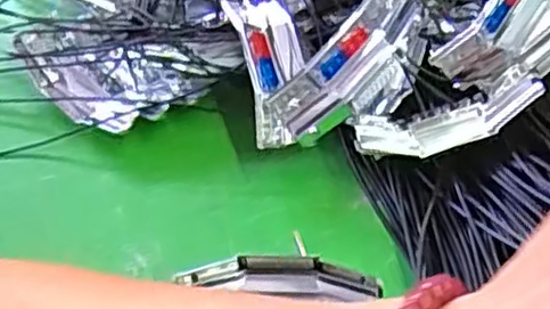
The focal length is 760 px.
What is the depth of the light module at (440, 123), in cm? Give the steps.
Edge pixels: (355, 145), (545, 90)
Real span ≈ 10.4 cm
Apparent span = √((545 - 355)² + (145 - 90)²) = 198 px
Depth = focal length × real span / apparent span = 760 × 10.4 / 198 = 39.9 cm
